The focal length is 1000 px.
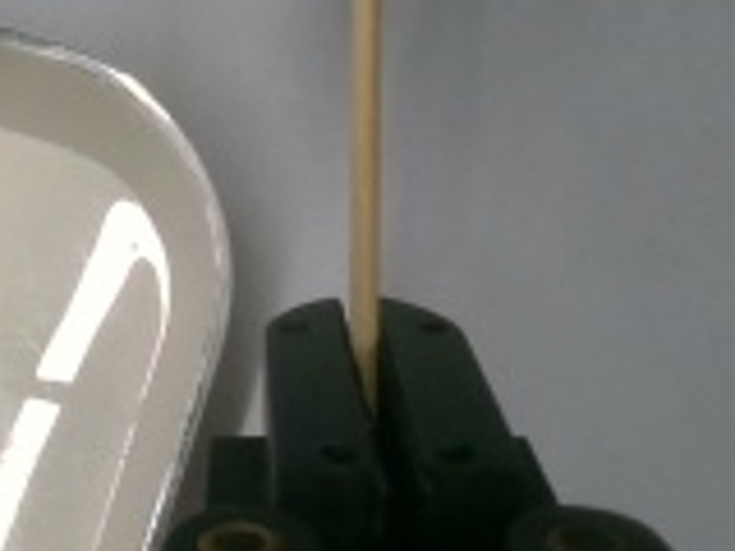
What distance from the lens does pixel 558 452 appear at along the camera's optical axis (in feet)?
0.452

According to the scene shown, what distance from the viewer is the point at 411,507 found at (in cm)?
7.8

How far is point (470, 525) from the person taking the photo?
0.246 feet

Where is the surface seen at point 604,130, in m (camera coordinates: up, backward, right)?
(0.020, -0.145, 0.032)

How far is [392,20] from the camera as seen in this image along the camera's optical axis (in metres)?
0.145

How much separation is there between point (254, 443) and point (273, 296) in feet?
0.165

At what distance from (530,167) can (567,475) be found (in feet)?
0.140

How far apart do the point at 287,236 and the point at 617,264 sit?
0.150ft

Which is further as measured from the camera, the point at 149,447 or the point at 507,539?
the point at 149,447

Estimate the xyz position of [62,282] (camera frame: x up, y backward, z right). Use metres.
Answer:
(-0.001, -0.133, -0.042)

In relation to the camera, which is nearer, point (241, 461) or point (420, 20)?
point (241, 461)

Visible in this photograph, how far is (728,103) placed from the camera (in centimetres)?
14.7

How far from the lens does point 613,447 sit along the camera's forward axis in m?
0.138

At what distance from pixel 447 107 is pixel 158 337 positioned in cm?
5.2

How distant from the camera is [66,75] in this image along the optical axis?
4.84 inches

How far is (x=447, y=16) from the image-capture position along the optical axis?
0.146m
